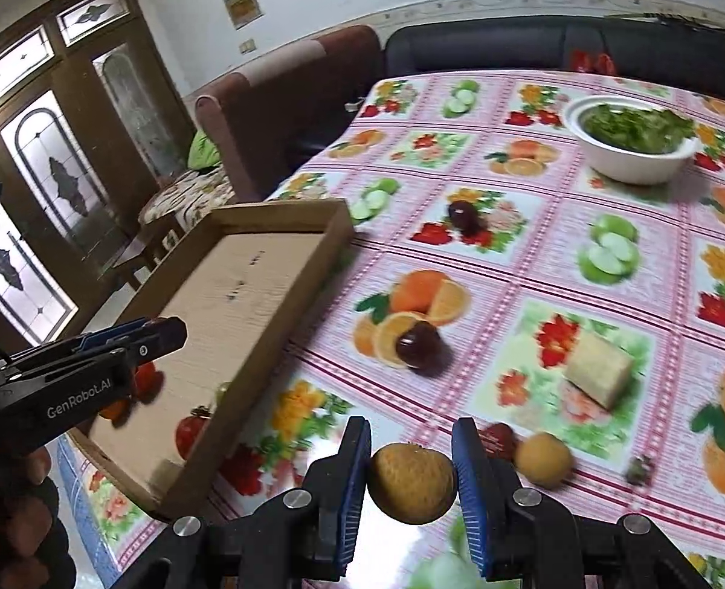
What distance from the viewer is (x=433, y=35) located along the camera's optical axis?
1309mm

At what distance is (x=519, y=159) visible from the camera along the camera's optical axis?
1.216 feet

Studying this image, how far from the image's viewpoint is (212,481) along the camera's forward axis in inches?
8.42

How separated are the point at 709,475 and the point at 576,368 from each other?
0.336ft

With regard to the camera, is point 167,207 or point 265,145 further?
point 167,207

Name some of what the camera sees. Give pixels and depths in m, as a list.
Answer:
- round tan fruit (412, 482): 0.091 m
- box (254, 280): 0.351 m
- small dark scrap (638, 468): 0.132 m
- pale chunk (602, 370): 0.160 m
- date (499, 437): 0.164 m

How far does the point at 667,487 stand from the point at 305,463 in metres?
0.21

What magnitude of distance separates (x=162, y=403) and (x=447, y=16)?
1857 mm

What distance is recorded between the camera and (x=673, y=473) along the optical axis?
0.403ft

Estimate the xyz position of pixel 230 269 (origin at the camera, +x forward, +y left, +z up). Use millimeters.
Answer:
(380, 141, 28)

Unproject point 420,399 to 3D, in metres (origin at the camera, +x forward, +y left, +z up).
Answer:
(0.214, -0.034, -0.062)

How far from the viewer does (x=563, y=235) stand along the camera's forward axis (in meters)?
0.27

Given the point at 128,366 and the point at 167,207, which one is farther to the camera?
the point at 167,207

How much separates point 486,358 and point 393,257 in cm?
13.3

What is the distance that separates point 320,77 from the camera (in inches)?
56.37

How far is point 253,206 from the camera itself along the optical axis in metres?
0.39

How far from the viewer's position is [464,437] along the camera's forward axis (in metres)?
0.10

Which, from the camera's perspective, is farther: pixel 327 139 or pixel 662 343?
pixel 327 139
